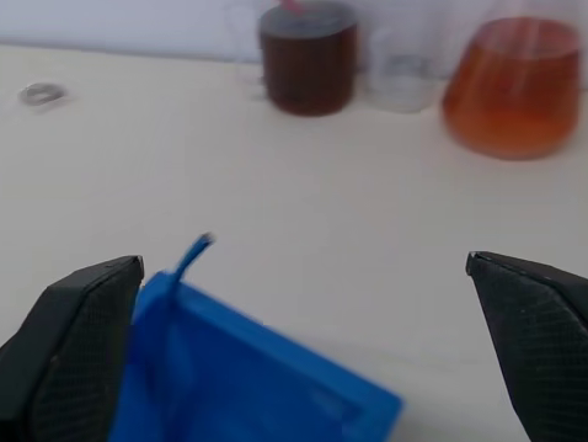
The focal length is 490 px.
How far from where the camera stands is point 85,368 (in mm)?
69

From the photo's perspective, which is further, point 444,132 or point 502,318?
point 444,132

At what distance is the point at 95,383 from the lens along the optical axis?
0.073m

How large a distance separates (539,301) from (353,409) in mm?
126

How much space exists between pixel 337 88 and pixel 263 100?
9.4 cm

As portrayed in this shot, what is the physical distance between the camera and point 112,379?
8.3 centimetres

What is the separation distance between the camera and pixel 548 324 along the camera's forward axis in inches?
3.13

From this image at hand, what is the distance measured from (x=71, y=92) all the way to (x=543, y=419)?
2.093 feet

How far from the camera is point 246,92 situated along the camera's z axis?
54.8cm

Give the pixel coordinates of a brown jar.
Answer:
(310, 57)

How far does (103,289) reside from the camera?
0.078 m

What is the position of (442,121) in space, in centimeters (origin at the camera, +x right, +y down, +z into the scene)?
(14.2, -9.6, 48.1)

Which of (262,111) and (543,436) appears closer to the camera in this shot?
(543,436)

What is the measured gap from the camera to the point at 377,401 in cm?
18.8

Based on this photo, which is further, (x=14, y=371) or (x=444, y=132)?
(x=444, y=132)

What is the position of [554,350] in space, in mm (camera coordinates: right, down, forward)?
(40, 20, 78)

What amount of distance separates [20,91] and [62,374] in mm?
668

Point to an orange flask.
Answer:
[514, 85]

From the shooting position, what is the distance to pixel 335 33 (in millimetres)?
437
